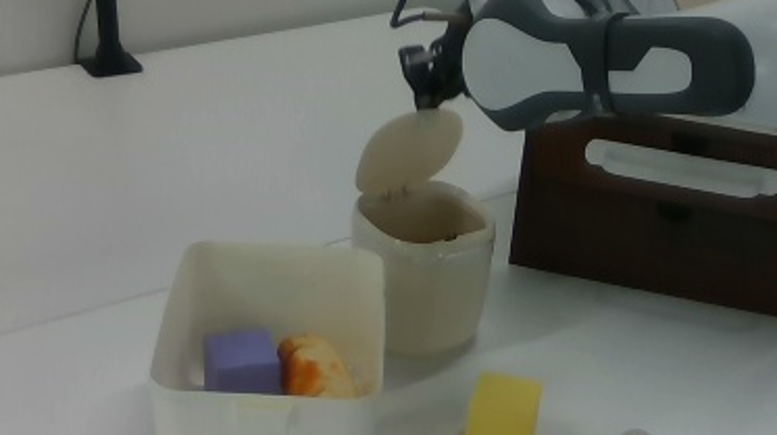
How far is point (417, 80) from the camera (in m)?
1.15
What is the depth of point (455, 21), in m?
1.10
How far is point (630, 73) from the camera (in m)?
0.82
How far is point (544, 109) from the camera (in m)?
0.89
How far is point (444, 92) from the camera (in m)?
1.20
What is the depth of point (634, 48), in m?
0.81
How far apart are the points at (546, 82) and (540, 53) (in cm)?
2.0
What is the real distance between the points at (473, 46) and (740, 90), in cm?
21.8
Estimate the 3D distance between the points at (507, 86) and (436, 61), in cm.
24.0
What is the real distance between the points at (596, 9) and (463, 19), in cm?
19.0
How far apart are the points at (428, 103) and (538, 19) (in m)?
0.34
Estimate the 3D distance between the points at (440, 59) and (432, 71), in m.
0.06
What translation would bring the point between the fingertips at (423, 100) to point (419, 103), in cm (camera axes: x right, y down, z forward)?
-0.4, 0.5, -1.7
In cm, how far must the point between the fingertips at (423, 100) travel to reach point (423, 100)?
2.0
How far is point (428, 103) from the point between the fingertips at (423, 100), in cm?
2.4
